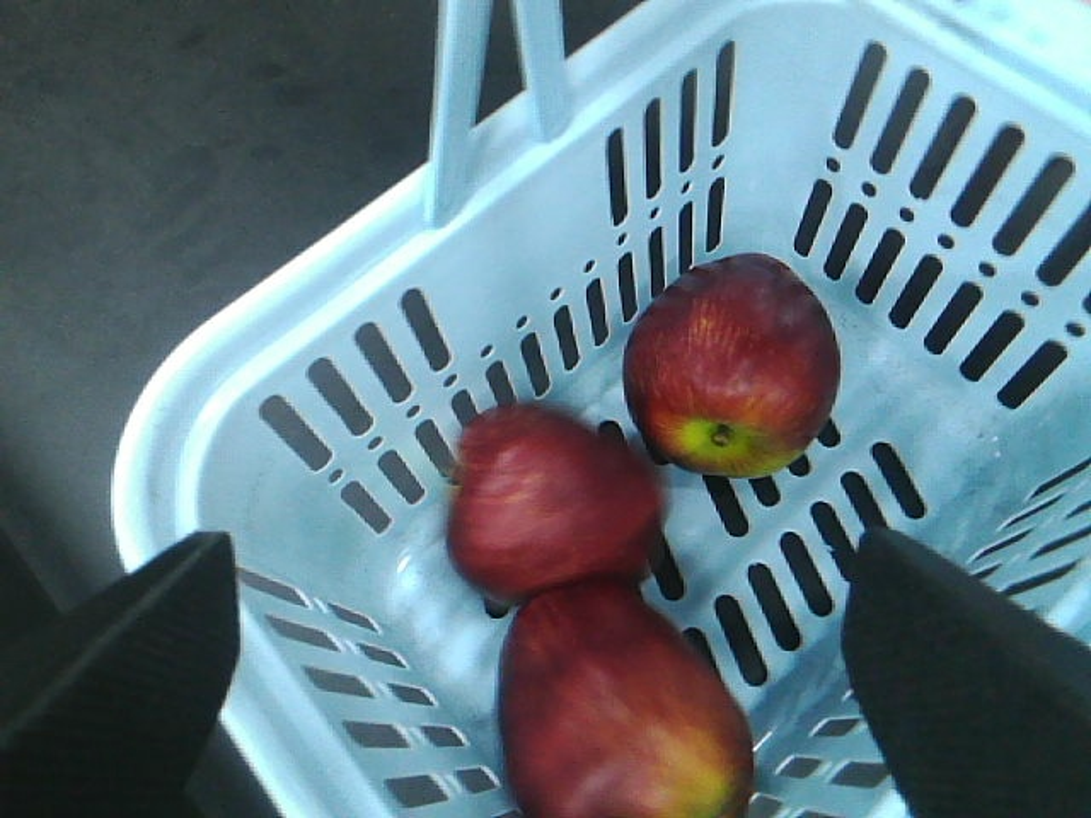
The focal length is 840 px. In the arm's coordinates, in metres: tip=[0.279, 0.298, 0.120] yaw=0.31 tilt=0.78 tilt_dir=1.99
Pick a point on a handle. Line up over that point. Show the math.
Handle: pixel (452, 77)
Going straight down, the gripper lands at: (580, 669)
Offset right in the image ≈ -0.022 m
Offset up in the image ≈ 0.110 m
Image right, in the arm's axes = (cos(yaw), sin(yaw)) = (cos(0.31), sin(0.31)) = (0.952, 0.305)
Image up, in the arm's axes = (-sin(yaw), cos(yaw)) = (-0.305, 0.952)
Move = offset right · image right + offset up · image up = -0.022 · (0.952, 0.305) + 0.110 · (-0.305, 0.952) = (-0.054, 0.098) m
New position = tip + move = (0.279, 0.298) + (-0.054, 0.098) = (0.225, 0.396) m
Length of the move = √((-0.054)² + 0.098²) = 0.112 m
Lined up before moving (within 0.02 m)? 0.112 ≥ 0.02, so no
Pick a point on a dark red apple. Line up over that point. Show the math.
Dark red apple: pixel (619, 723)
Going straight down, the gripper lands at: (580, 669)
Offset right in the image ≈ 0.011 m
Offset up in the image ≈ -0.014 m
Image right, in the arm's axes = (cos(yaw), sin(yaw)) = (cos(0.31), sin(0.31)) = (0.952, 0.305)
Image up, in the arm's axes = (-sin(yaw), cos(yaw)) = (-0.305, 0.952)
Move = offset right · image right + offset up · image up = 0.011 · (0.952, 0.305) + (-0.014) · (-0.305, 0.952) = (0.015, -0.010) m
New position = tip + move = (0.279, 0.298) + (0.015, -0.010) = (0.294, 0.288) m
Length of the move = √(0.015² + (-0.010)²) = 0.018 m
Lined up before moving (within 0.02 m)? 0.018 < 0.02, so yes
